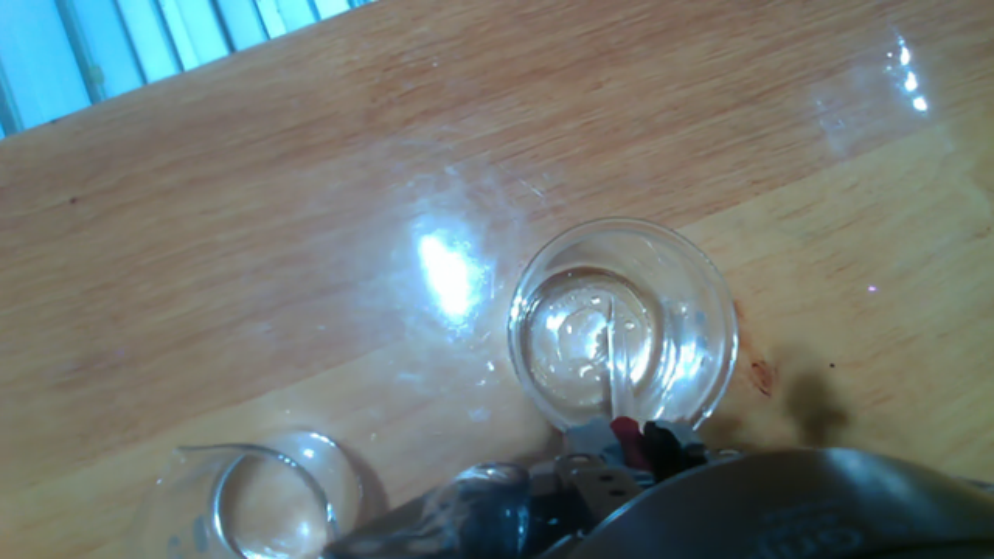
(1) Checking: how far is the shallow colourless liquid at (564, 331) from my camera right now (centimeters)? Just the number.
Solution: 34.2
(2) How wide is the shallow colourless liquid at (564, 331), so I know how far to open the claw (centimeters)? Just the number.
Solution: 6.7
